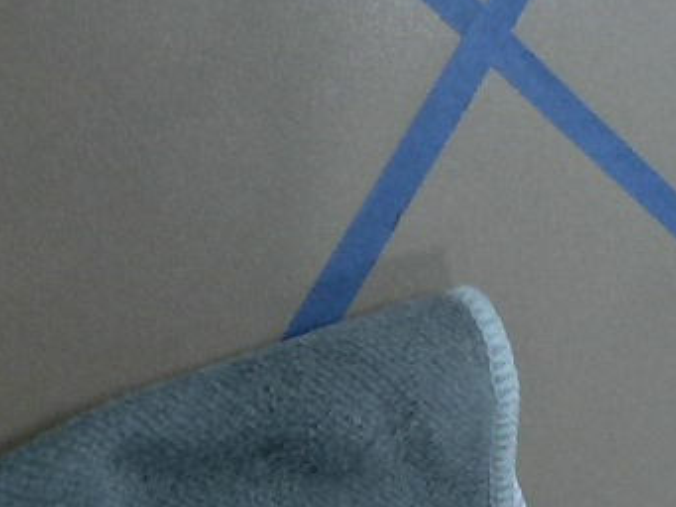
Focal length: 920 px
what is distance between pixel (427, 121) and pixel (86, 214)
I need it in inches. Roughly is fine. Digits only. 3
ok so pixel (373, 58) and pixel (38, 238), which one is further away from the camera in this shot pixel (373, 58)
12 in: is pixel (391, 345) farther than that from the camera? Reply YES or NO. NO.
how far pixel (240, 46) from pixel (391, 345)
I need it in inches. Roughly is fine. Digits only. 3
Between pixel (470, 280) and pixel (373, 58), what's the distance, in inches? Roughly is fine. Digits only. 2
